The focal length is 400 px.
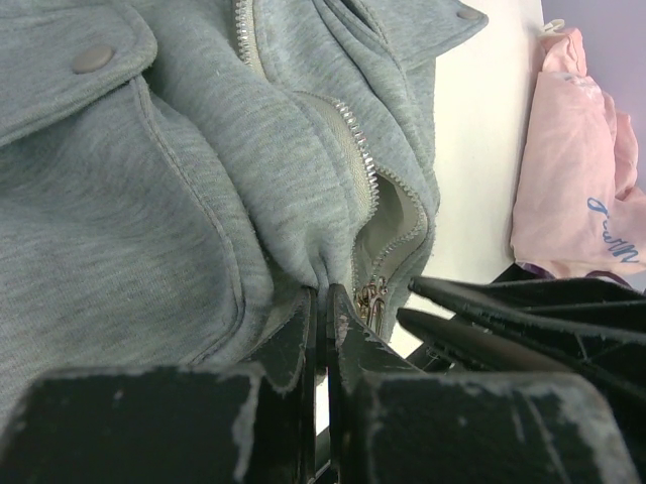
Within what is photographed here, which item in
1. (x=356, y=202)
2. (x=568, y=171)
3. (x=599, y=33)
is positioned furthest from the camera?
(x=599, y=33)

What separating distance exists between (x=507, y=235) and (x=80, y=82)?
44.7 cm

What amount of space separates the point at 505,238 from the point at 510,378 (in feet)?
1.53

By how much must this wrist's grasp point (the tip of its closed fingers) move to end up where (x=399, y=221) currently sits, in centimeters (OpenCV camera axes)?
(2.9, -2.7, 0.2)

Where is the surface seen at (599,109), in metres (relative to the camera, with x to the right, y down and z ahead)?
(0.323, -0.158, 0.466)

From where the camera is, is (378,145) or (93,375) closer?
(93,375)

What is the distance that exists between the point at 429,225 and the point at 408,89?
0.08 meters

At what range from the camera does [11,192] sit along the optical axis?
12.9 centimetres

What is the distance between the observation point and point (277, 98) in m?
0.13

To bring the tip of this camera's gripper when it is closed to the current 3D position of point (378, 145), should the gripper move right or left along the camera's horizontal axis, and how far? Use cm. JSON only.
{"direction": "right", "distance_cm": 2.4}

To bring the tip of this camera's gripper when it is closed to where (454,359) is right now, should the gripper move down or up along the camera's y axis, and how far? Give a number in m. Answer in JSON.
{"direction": "down", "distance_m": 0.020}

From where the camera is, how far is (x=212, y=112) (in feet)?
0.43

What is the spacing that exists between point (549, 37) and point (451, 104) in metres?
0.21

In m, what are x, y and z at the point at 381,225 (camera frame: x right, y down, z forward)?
(0.020, -0.006, 0.155)

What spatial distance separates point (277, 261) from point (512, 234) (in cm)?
40.4

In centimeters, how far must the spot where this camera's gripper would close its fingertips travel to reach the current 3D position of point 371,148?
6.7

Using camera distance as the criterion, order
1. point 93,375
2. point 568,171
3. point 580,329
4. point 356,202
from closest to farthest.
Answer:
1. point 93,375
2. point 580,329
3. point 356,202
4. point 568,171

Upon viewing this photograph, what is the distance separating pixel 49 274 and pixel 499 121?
17.82 inches

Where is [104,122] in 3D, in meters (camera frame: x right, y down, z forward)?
(-0.072, -0.038, 0.125)

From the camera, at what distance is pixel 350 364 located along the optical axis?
0.253ft

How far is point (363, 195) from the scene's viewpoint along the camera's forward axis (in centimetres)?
13.6

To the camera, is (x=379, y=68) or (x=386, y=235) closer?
(x=386, y=235)

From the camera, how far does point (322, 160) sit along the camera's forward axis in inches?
5.04

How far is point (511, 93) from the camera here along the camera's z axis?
0.46m

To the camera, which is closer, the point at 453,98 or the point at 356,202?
the point at 356,202

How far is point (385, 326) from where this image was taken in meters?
0.16

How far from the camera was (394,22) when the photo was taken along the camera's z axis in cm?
24.3
